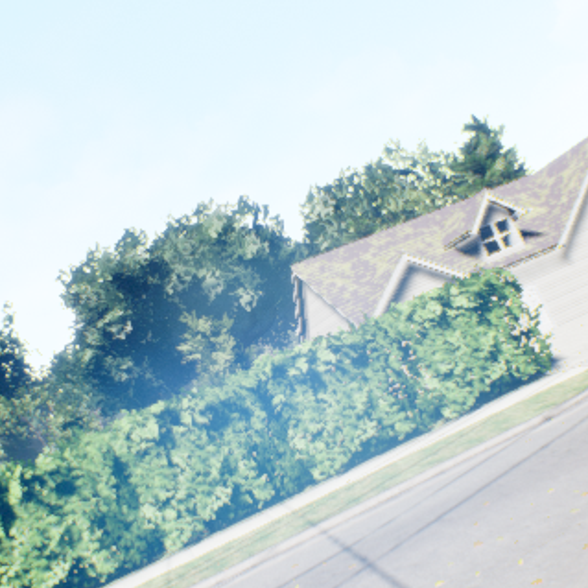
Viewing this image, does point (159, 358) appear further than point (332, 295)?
Yes

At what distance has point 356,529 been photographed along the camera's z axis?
30.1ft

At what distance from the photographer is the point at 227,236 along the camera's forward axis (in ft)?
254

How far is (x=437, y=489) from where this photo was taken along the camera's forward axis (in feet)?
31.5

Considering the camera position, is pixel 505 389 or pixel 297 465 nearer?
pixel 297 465

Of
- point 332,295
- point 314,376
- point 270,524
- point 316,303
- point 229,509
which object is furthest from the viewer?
point 316,303

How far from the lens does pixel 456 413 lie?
48.2ft

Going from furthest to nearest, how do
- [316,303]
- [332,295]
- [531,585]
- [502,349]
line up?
[316,303] → [332,295] → [502,349] → [531,585]

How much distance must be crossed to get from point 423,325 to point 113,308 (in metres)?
50.0

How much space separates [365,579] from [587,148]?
95.0ft

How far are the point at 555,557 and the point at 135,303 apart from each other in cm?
5953

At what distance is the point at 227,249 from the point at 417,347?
57.6 m

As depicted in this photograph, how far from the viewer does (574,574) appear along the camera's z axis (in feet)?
17.2

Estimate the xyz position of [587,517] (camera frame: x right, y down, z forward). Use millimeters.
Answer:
(3086, 2389, 6319)

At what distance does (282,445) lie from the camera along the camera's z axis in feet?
44.5

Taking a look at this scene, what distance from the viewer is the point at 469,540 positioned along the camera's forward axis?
22.7 ft

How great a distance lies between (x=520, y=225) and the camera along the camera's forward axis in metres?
30.2

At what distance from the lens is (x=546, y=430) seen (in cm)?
1054

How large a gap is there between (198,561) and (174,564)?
0.84 meters

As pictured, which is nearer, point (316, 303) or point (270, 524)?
point (270, 524)

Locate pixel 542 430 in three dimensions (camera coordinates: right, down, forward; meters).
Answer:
(4.39, 2.47, 10.65)

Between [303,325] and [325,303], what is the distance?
448cm

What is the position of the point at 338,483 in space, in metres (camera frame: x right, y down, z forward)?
(0.93, 4.15, 12.61)
